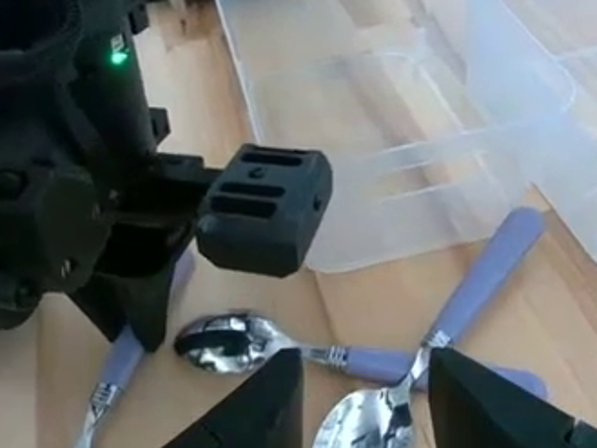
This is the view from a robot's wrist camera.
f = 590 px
(1) quick q: the point at [222, 372] farther from cam than the point at [187, 15]? (Y/N)
Solution: N.
(2) Distance of the point at [572, 345] from the lens (inches)? No need to be exact. Just the number.
Solution: 10
(3) How far away from the viewer does the point at [367, 374] sit (inches)? No need to be exact. Just the number.
Solution: 10
(4) Work out how far the point at [309, 414] is from the camera's viewpoint. Measure in inches. No need to be exact. Just the number.
Solution: 10
